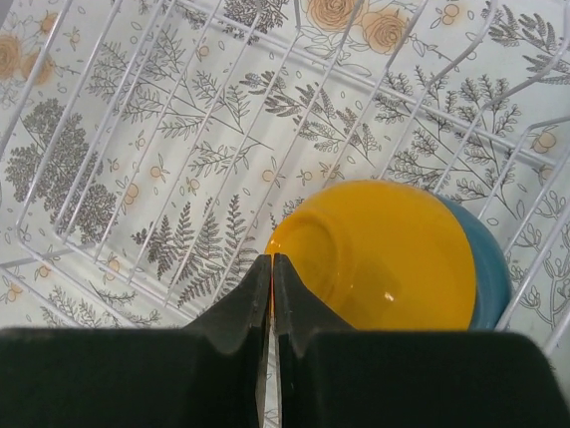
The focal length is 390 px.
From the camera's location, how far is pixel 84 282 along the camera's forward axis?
30.3 centimetres

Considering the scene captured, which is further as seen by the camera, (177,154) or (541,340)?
(177,154)

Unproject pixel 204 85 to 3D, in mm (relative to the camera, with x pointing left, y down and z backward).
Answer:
(59, -95, -287)

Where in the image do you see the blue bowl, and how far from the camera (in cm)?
(492, 273), 19.0 cm

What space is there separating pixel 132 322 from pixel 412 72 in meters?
0.266

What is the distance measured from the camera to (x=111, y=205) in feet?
0.986

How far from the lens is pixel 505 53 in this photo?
24.3 centimetres

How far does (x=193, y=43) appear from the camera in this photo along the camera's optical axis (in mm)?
291

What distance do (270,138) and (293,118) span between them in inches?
0.82

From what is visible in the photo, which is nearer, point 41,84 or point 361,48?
point 361,48

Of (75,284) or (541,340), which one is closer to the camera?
(541,340)

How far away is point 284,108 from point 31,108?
0.722ft

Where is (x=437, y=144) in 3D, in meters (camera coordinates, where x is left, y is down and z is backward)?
(-0.097, -0.044, -0.249)

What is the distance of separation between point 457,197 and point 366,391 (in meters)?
0.239

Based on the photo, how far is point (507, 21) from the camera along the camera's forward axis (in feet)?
0.799

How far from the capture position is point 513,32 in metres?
0.242

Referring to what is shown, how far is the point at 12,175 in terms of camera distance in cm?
32.3

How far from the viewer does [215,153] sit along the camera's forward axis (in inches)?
11.12
